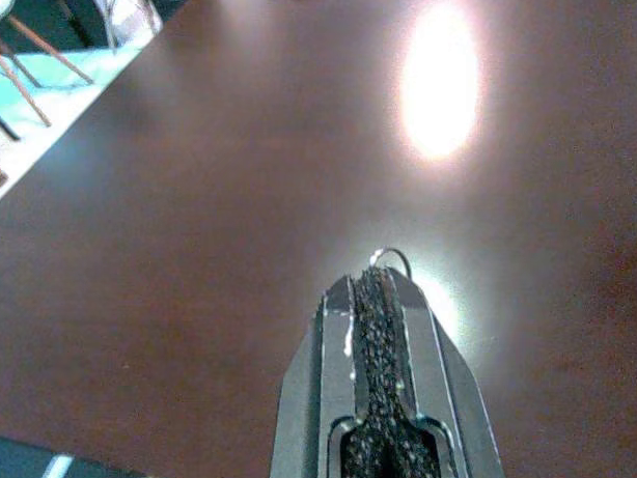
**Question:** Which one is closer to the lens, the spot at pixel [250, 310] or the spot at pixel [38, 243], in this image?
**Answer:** the spot at pixel [250, 310]

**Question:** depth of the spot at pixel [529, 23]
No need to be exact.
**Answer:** about 29 cm

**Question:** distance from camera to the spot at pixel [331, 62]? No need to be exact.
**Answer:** about 31 cm

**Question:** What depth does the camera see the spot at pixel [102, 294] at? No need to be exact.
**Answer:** about 20 cm

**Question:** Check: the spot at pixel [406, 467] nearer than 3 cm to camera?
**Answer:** no

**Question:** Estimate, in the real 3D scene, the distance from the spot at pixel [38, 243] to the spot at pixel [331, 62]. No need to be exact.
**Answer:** about 22 cm

